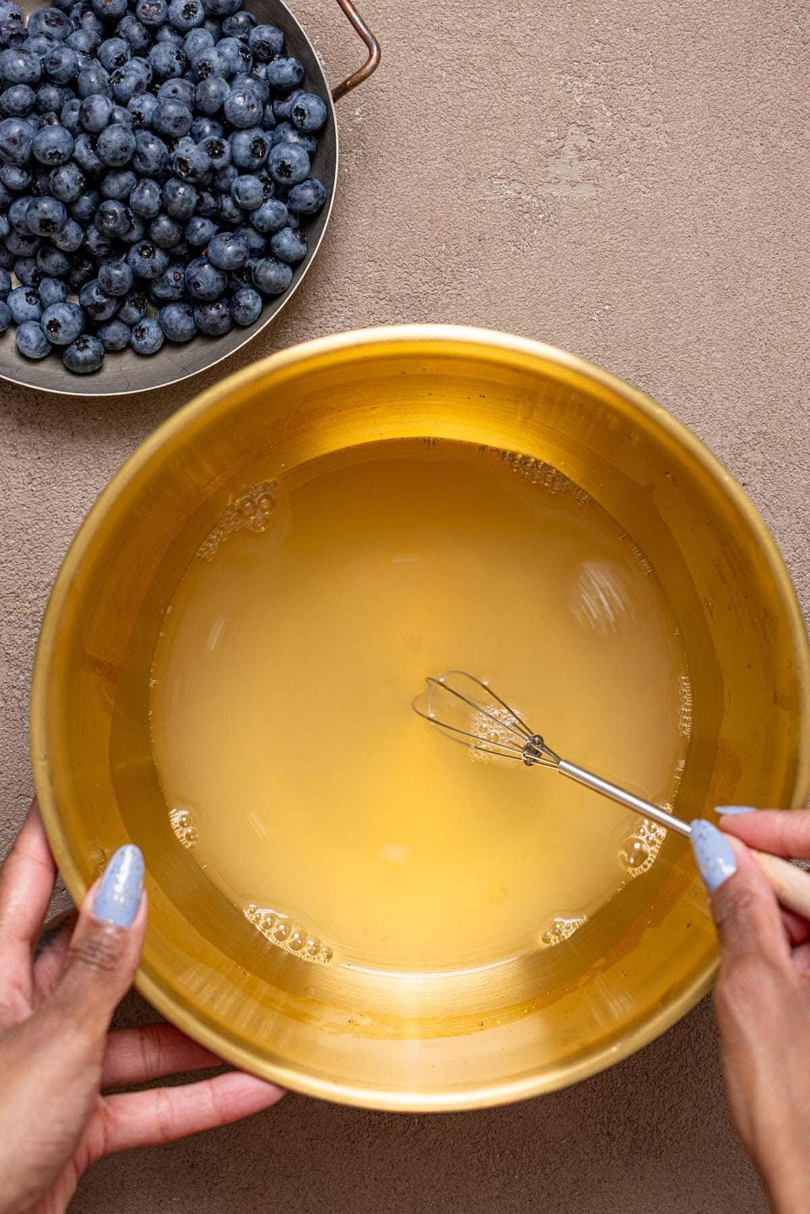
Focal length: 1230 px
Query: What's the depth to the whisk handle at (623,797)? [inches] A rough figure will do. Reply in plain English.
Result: Judging by eye, the whisk handle at (623,797) is 14 inches from the camera.
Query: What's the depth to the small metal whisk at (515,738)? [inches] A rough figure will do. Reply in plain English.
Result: Judging by eye, the small metal whisk at (515,738) is 16 inches from the camera.
